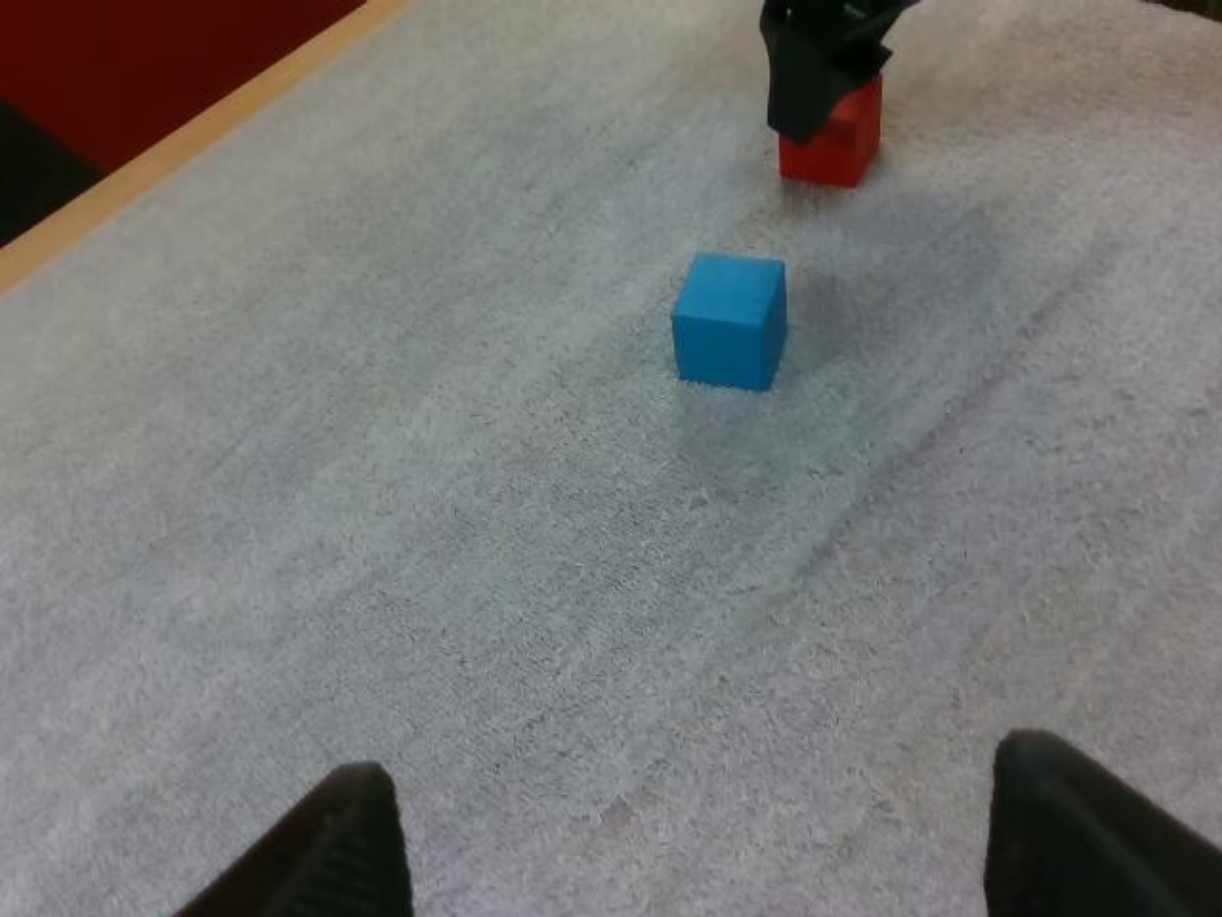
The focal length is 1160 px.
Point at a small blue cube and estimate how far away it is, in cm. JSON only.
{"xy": [728, 319], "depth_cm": 46.7}
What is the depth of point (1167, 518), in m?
0.43
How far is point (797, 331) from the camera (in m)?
0.51
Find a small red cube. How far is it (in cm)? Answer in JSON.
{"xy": [837, 153], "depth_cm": 55.9}
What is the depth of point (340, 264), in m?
0.59
